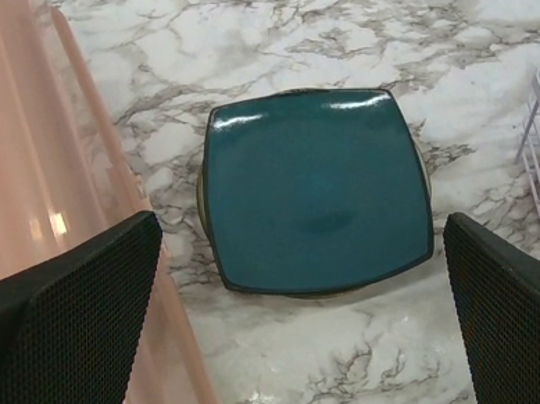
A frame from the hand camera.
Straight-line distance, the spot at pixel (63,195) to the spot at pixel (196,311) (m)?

0.206

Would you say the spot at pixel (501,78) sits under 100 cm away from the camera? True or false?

true

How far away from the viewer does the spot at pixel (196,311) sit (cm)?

46.1

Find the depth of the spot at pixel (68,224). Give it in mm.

275

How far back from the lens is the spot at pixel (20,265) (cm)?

26.3

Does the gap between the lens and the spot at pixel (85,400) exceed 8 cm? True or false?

true

